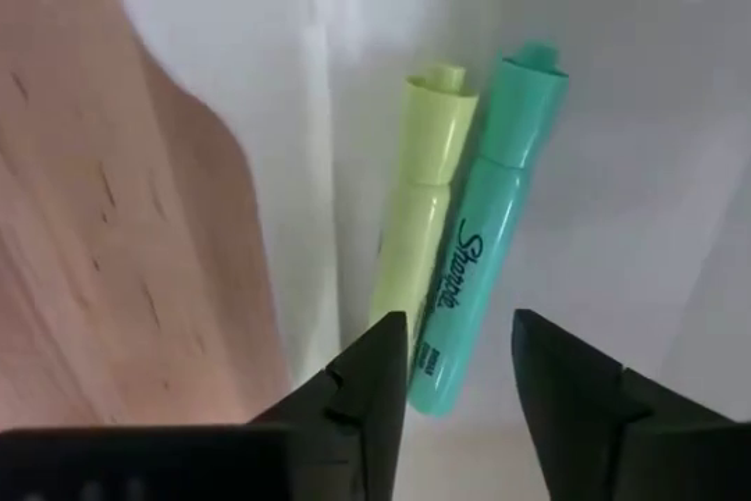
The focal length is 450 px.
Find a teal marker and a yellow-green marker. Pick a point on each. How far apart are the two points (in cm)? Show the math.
Teal marker: pixel (529, 88), depth ≈ 10.7 cm
Yellow-green marker: pixel (438, 110), depth ≈ 10.8 cm
Gap in the image plane ≈ 2.2 cm
Depth gap = 10.8 − 10.7 = 0.1 cm
Distance = √(gap in the image plane² + depth gap²) = √(2.2² + 0.1²) = 2.2 cm
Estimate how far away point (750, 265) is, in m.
0.15
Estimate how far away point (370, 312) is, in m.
0.14
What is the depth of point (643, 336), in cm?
16.7
